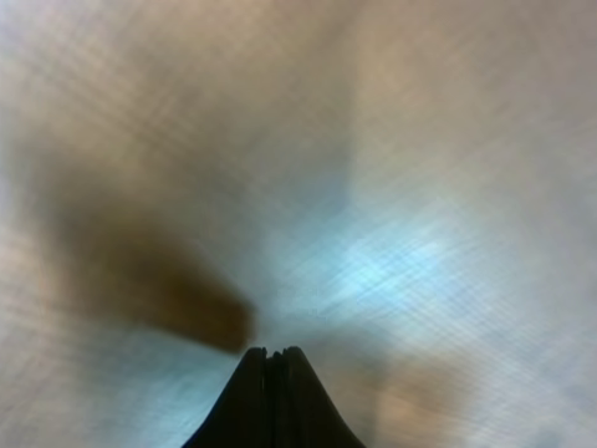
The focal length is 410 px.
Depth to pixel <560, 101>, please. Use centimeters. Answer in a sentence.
Looking through the camera, pixel <560, 101> is about 11.8 centimetres away.
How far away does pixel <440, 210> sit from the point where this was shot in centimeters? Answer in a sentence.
Measured from the camera, pixel <440, 210> is 11.3 centimetres away.
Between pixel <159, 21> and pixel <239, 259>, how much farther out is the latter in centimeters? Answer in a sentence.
Relative to pixel <159, 21>, pixel <239, 259> is further back by 2.4 centimetres.
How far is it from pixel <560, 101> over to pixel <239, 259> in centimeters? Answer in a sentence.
Measured in 3D, the distance from pixel <560, 101> to pixel <239, 259> is 10.2 centimetres.
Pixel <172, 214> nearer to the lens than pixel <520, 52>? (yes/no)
yes
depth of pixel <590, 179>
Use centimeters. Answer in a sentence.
From where the picture was taken, pixel <590, 179> is about 14.1 centimetres away.
